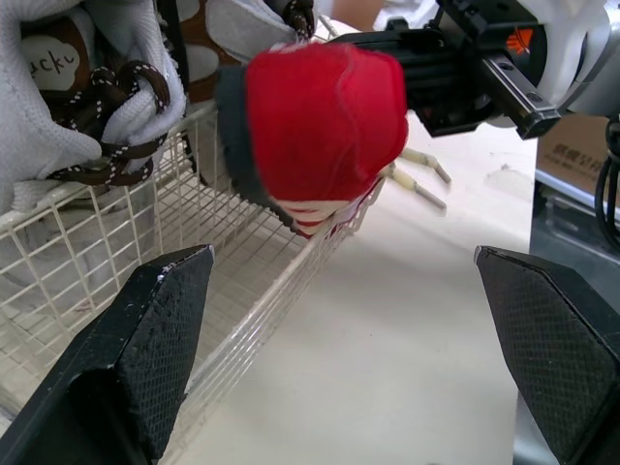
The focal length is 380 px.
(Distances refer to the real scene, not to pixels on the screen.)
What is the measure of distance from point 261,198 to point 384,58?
2.63 inches

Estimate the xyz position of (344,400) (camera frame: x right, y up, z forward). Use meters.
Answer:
(0.019, -0.107, 0.235)

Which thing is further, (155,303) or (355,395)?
(355,395)

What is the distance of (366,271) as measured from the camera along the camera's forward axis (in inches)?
12.16

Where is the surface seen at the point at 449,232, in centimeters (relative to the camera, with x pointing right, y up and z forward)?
(13.1, -0.4, 36.7)

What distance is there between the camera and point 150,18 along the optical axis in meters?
0.115

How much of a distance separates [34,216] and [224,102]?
68mm

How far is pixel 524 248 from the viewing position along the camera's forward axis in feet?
1.240

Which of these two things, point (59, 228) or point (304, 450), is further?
point (304, 450)

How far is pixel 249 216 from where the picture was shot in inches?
12.50

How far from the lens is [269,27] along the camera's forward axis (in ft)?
0.568

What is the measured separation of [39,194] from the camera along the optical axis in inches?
4.24

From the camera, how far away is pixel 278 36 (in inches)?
6.98

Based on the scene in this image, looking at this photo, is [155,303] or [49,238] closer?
[155,303]

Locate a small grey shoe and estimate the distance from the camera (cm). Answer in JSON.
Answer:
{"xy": [50, 64], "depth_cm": 11.0}

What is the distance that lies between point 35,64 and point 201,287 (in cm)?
8.2

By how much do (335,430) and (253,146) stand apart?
0.177 meters

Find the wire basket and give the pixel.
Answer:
(98, 189)

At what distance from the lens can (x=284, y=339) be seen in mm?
253
